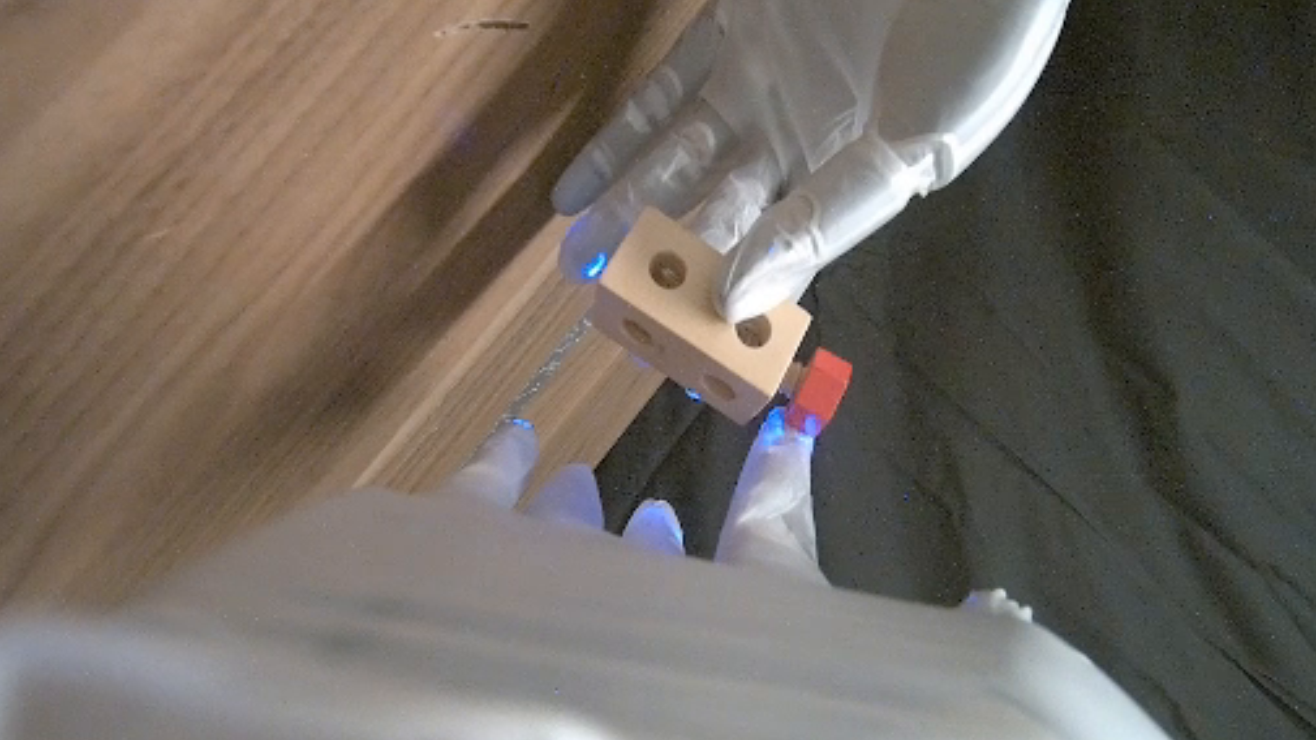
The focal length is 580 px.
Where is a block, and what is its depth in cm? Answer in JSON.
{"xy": [723, 358], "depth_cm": 18.2}
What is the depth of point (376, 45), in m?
0.159
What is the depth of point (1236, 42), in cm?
72.5
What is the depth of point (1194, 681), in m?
0.594
